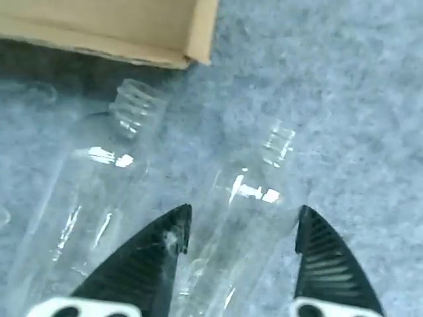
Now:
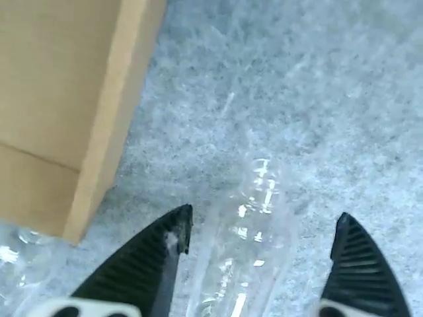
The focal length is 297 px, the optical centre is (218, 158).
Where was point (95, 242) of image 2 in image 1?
[192, 161]
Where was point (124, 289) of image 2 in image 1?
on the gripper
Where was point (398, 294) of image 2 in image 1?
on the gripper
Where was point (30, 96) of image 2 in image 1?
out of view
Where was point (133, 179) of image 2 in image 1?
[231, 49]
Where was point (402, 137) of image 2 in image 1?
out of view
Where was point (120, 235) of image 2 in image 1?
[221, 142]
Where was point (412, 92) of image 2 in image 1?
out of view
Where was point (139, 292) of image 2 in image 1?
on the gripper
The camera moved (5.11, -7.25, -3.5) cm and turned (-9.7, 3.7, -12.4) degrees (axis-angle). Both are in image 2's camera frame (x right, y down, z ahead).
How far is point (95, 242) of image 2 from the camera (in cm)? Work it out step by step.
Same point in image 1: (192, 161)
Lens distortion: small
With the camera's turn undone = (192, 161) rotated by (9.7, -3.7, 12.4) degrees = (178, 103)
Shift in y = 103 - 242 = -139 px
Pixels from centre = 103 - 158 = -55 px
Depth = (focal length * move down - pixels from centre * move ahead) / shift = (297 * (-7.25) - (-55) * (-3.5)) / (-139) = (-2153.25 - 192.5) / (-139) = -2345.75 / (-139) = 16.9 cm
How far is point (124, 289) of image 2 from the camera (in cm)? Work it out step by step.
Same point in image 1: it moves with the camera, so can't triangulate
Depth by eye ≈ 8.0 cm
